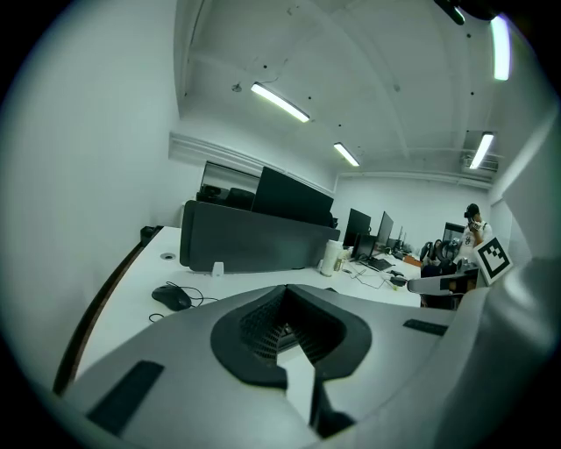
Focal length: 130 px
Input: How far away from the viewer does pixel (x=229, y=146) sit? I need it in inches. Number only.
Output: 107.7
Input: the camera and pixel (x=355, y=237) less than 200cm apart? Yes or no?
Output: yes
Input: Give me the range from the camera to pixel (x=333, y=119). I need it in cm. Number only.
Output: 274.5
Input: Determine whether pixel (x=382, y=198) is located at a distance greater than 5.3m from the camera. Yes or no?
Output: no
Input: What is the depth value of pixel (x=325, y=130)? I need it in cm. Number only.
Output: 318.7
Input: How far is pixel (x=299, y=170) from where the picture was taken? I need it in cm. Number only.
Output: 412.3
